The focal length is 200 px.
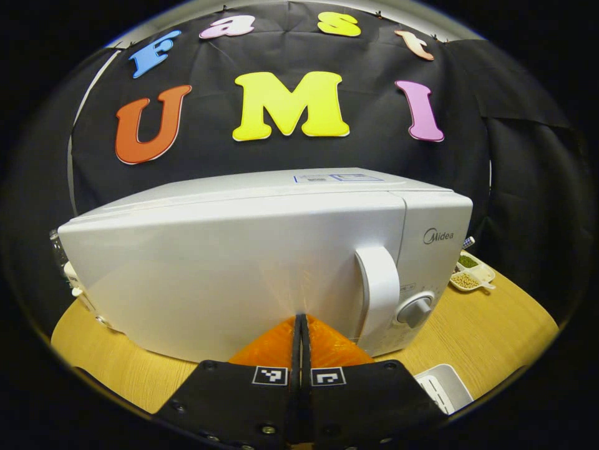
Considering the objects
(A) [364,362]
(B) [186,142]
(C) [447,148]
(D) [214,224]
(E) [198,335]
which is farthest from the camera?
(C) [447,148]

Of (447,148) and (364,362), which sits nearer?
(364,362)

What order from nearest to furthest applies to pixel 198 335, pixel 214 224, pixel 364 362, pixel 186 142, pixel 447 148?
pixel 364 362 < pixel 214 224 < pixel 198 335 < pixel 186 142 < pixel 447 148

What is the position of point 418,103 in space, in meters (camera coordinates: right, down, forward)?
(0.449, -0.534, 0.526)

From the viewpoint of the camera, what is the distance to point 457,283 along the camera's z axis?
310 millimetres

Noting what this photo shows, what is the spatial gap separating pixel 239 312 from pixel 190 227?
8.1 cm

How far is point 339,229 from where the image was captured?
0.113m

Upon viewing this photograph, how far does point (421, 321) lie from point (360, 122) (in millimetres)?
665

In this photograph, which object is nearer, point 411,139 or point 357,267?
point 357,267

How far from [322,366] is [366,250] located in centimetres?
8.1

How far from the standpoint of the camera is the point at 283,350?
0.090 metres

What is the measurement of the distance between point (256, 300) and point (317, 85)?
28.76 inches

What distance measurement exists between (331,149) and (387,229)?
0.568 metres

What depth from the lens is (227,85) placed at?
48.3cm

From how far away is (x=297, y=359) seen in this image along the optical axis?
0.081 m

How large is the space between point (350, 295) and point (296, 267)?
1.99 inches

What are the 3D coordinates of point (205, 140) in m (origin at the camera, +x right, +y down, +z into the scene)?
(-0.301, -0.306, 0.533)

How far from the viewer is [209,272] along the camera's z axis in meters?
0.116

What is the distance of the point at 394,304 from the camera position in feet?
0.351

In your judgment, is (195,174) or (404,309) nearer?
(404,309)

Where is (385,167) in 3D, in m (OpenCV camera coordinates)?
(0.295, -0.224, 0.613)

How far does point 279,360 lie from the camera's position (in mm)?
81

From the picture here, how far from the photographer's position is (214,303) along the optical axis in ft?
0.417
